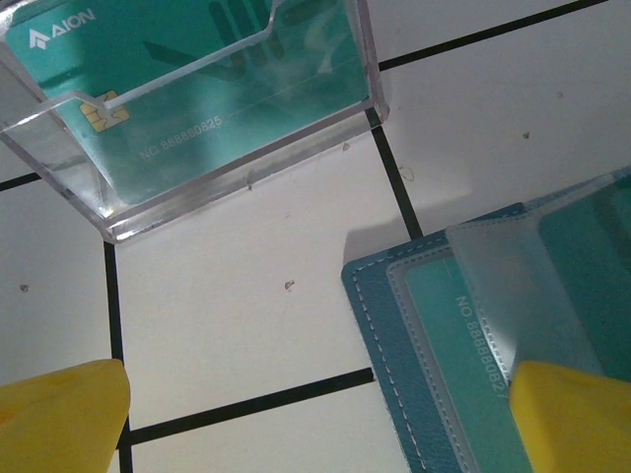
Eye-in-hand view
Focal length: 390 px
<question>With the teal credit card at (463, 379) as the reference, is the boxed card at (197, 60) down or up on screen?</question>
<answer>up</answer>
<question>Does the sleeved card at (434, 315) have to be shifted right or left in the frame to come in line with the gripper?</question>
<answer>left</answer>
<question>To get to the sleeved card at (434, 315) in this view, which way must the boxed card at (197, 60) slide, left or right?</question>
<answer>right</answer>
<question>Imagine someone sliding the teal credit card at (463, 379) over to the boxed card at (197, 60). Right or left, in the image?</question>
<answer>left</answer>
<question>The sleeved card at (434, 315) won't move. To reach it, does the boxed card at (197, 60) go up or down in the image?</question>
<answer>down</answer>
